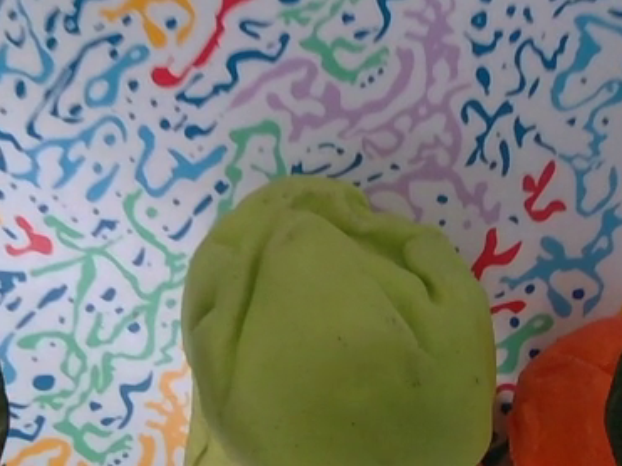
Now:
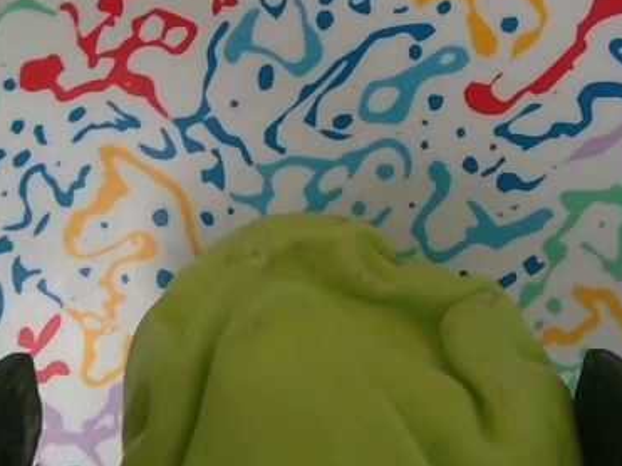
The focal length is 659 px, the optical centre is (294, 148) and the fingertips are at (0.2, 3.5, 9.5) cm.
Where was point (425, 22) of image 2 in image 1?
[116, 33]
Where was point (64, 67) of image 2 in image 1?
out of view
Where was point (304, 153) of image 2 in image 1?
[54, 136]
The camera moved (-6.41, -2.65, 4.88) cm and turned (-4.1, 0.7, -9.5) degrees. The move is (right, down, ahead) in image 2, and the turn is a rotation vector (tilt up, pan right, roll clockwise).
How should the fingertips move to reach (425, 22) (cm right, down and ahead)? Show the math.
Match in image 1: (116, 33)
Lens distortion: small
With the camera's turn undone = (116, 33) rotated by (4.1, -0.7, 9.5) degrees = (130, -46)
Parallax in x = 130 - 425 = -295 px
Pixels from centre = 130 - 294 = -164 px
Depth = (focal length × move right - pixels from centre × move ahead) / parallax = (659 × (-6.41) - (-164) × 4.88) / (-295) = (-4224.19 - (-800.32)) / (-295) = -3423.87 / (-295) = 11.6 cm
Right of the camera = (x - centre x) × depth / focal length = (425 - 294) × 11.6 / 659 = 2.3 cm
Down from the camera = (y - centre y) × depth / focal length = (22 - 148) × 11.6 / 659 = -2.2 cm
Offset = (right, down, depth) - fingertips = (2.3, -2.2, 11.6) - (0.2, 3.5, 9.5) = (2.1, -5.7, 2.1) cm
Would closing now pinch that exact spot? no
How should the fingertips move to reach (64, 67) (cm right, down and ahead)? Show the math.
Match in image 1: out of view, so can't triangulate
Estimated depth ≈ 11.8 cm
Right of the camera = (x - centre x) × depth / focal length = (64 - 294) × 11.8 / 659 = -4.1 cm
Down from the camera = (y - centre y) × depth / focal length = (67 - 148) × 11.8 / 659 = -1.5 cm
Offset = (right, down, depth) - fingertips = (-4.1, -1.5, 11.8) - (0.2, 3.5, 9.5) = (-4.3, -5.0, 2.3) cm
Would closing now pinch that exact spot? no
